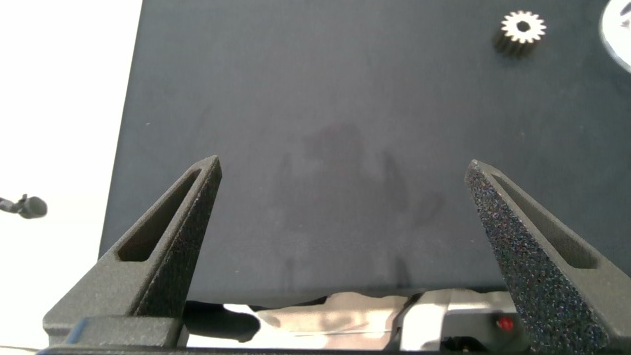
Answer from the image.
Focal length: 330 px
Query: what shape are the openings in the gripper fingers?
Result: they're long and roughly triangular, narrowing toward the tips.
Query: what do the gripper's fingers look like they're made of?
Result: dark, speckled plastic
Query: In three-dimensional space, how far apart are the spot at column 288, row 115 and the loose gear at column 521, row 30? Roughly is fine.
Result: 266 millimetres
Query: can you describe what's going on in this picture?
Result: two dark gripper fingers reach in over a mostly empty dark grey surface with some faint smudges on it. a small toothed gear sits near the top right, with part of a round white object cut off at the right edge. there's a bright white area on the left, and some fabric and other clutter along the bottom.
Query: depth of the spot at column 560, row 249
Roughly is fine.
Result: 87 millimetres
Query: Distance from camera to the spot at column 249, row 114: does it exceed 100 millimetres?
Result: Yes
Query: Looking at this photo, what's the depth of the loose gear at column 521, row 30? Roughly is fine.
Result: 343 millimetres
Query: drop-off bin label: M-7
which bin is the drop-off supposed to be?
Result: the drop-off bin is M-7.
